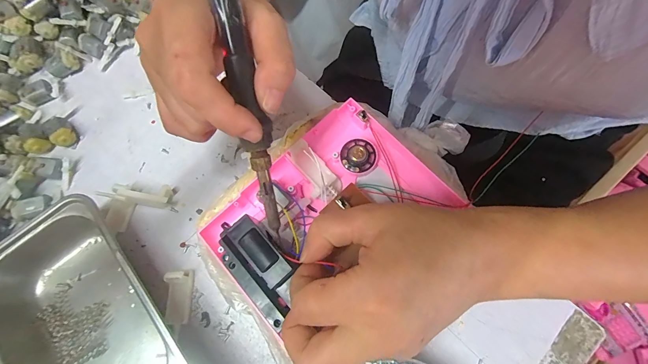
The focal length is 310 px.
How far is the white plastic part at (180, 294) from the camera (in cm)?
25.4
